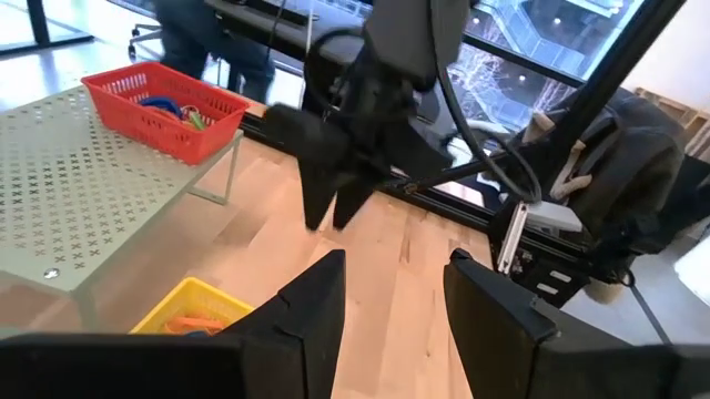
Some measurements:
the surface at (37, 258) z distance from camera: 11.0 inches.
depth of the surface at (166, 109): 18.8 inches.
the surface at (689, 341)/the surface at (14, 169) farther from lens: The surface at (689, 341).
